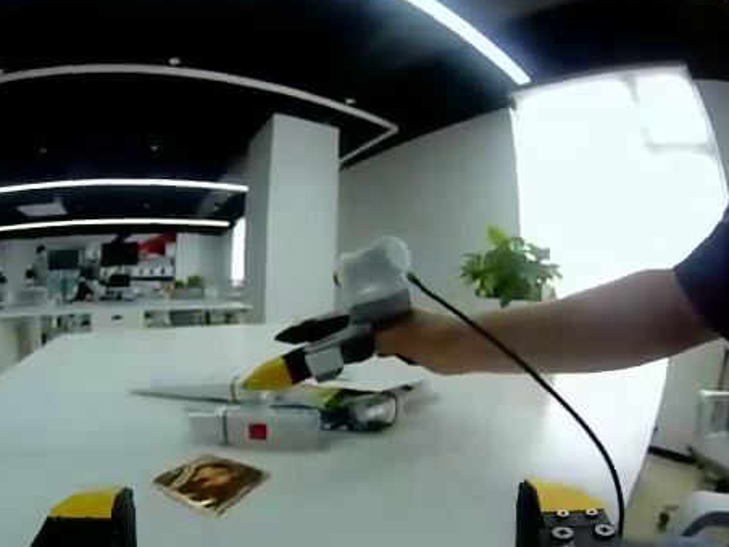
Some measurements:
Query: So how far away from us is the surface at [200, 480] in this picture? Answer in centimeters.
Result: 18.3 cm
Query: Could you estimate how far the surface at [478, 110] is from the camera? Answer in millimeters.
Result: 2696 mm
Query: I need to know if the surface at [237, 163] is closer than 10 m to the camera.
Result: Yes
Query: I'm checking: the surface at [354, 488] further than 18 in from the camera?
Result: No
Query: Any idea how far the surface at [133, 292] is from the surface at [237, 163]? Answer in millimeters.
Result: 2494 mm
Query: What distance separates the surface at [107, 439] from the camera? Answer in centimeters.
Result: 21.0 cm
